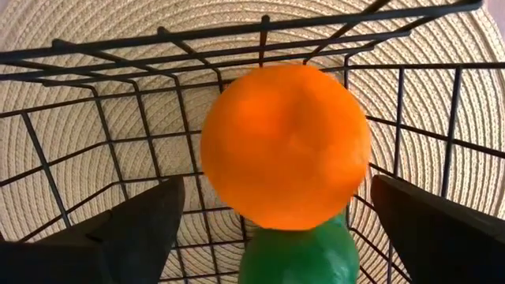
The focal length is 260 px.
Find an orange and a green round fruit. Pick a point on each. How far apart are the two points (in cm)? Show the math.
Orange: pixel (285, 146), depth ≈ 10.5 cm
Green round fruit: pixel (309, 256), depth ≈ 12.5 cm
Difference in the image plane ≈ 5.6 cm
Depth difference = 12.5 - 10.5 = 2.0 cm
Total distance = sqrt(difference in the image plane^2 + depth difference^2) = sqrt(5.6^2 + 2.0^2) = 5.9 cm
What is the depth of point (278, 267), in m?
0.126
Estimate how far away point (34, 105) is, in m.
0.161
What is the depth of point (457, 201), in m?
0.183
